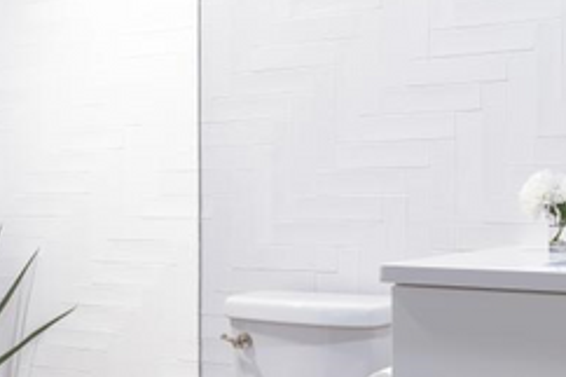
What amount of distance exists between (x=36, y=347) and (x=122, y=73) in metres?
0.76

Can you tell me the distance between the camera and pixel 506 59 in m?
1.96

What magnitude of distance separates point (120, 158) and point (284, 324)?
0.78 meters

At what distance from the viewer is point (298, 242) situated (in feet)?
7.46

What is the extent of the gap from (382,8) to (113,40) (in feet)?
2.61

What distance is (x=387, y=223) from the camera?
2.13 meters

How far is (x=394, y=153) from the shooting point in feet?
6.95

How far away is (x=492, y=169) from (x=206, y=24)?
0.91m

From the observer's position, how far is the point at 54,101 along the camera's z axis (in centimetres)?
253

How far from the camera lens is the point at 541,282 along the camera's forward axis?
1360mm

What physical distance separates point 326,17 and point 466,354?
108cm

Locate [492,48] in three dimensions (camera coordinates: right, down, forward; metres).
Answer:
(0.46, -0.31, 1.98)

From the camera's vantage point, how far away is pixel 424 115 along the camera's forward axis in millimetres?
2075

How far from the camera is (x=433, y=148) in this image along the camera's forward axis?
2057mm

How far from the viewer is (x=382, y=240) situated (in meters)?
2.13

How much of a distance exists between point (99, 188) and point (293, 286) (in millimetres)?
632

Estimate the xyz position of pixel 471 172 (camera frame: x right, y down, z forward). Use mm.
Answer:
(418, -37, 1997)

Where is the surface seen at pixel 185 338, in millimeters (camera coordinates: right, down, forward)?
(-257, 404, 2486)
